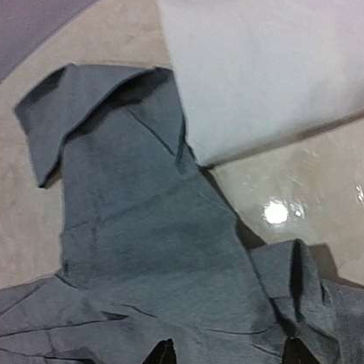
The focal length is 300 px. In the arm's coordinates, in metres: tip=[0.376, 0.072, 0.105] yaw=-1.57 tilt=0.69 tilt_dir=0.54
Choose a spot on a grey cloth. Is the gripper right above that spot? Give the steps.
Grey cloth: at (147, 255)
Going straight down, the gripper lands at: (269, 318)
Offset right in the image ≈ -0.098 m
Offset up in the image ≈ 0.031 m
Image right, in the arm's axes = (cos(yaw), sin(yaw)) = (cos(-1.57), sin(-1.57)) = (0.001, -1.000)
Image up, in the arm's axes = (-sin(yaw), cos(yaw)) = (1.000, 0.001)
Move = offset right × image right + offset up × image up = -0.098 × (0.001, -1.000) + 0.031 × (1.000, 0.001) = (0.031, 0.098) m
Target = tip + move = (0.376, 0.072) + (0.031, 0.098) = (0.407, 0.170) m
Distance to move = √(0.031² + 0.098²) = 0.103 m
Lined up (within 0.02 m)? 0.103 ≥ 0.02, so no
